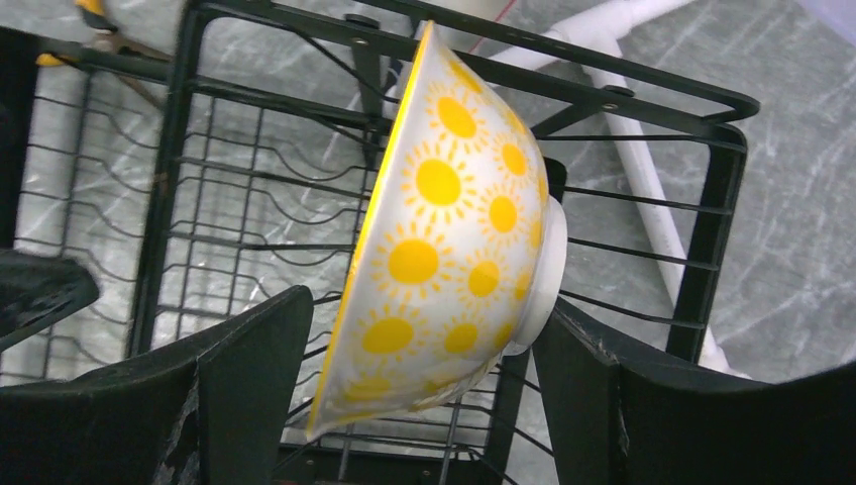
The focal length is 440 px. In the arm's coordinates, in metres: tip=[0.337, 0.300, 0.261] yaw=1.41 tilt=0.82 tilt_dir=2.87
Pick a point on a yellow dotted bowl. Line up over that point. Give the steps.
Yellow dotted bowl: pixel (453, 282)
Going straight down, the gripper lands at: (419, 295)
Error right in the image ≈ 0.004 m
Error up in the image ≈ 0.012 m
Image right, in the arm's axes = (cos(yaw), sin(yaw)) = (cos(1.41), sin(1.41)) = (0.160, 0.987)
Image up, in the arm's axes = (-sin(yaw), cos(yaw)) = (-0.987, 0.160)
Move = error right × image right + error up × image up = 0.004 × (0.160, 0.987) + 0.012 × (-0.987, 0.160) = (-0.011, 0.006) m
Target = tip + move = (0.337, 0.300) + (-0.011, 0.006) = (0.326, 0.306) m
Length of the move = √((-0.011)² + 0.006²) = 0.013 m
Lined up already (within 0.02 m)? 0.013 < 0.02, so yes
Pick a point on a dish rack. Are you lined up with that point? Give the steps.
Dish rack: pixel (227, 207)
Going straight down, the gripper lands at: (419, 295)
Error right in the image ≈ -0.146 m
Error up in the image ≈ 0.035 m
Image right, in the arm's axes = (cos(yaw), sin(yaw)) = (cos(1.41), sin(1.41)) = (0.160, 0.987)
Image up, in the arm's axes = (-sin(yaw), cos(yaw)) = (-0.987, 0.160)
Move = error right × image right + error up × image up = -0.146 × (0.160, 0.987) + 0.035 × (-0.987, 0.160) = (-0.058, -0.139) m
Target = tip + move = (0.337, 0.300) + (-0.058, -0.139) = (0.279, 0.161) m
Length of the move = √((-0.058)² + (-0.139)²) = 0.151 m
Lined up (within 0.02 m)? 0.151 ≥ 0.02, so no
